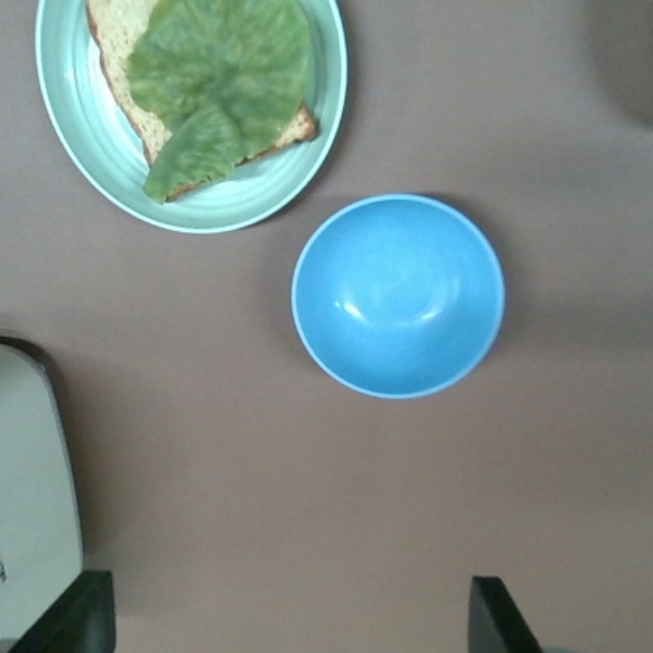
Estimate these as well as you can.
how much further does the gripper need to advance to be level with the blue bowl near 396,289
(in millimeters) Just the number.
275

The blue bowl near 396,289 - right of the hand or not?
Yep

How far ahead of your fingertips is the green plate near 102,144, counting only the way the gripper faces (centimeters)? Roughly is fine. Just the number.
26

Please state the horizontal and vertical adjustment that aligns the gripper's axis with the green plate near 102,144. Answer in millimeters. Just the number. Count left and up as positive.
(147, 202)

